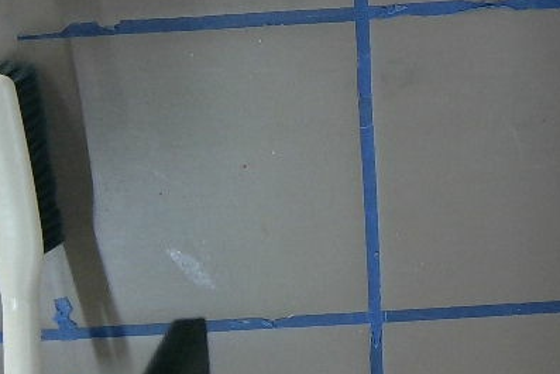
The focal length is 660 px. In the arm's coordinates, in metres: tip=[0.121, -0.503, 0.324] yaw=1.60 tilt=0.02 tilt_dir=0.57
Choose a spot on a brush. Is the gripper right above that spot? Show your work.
Brush: at (2, 113)
Spot straight below the gripper: (367, 116)
Error right in the picture ≈ -0.241 m
Error up in the picture ≈ 0.017 m
Picture right, in the arm's axes = (cos(yaw), sin(yaw)) = (cos(1.60), sin(1.60)) = (-0.029, 1.000)
Picture up, in the arm's axes = (-sin(yaw), cos(yaw)) = (-1.000, -0.029)
Move = error right × picture right + error up × picture up = -0.241 × (-0.029, 1.000) + 0.017 × (-1.000, -0.029) = (-0.010, -0.241) m
Goal = tip + move = (0.121, -0.503) + (-0.010, -0.241) = (0.111, -0.744) m
Length of the move = √((-0.010)² + (-0.241)²) = 0.241 m
Lined up (within 0.02 m)? 0.241 ≥ 0.02, so no
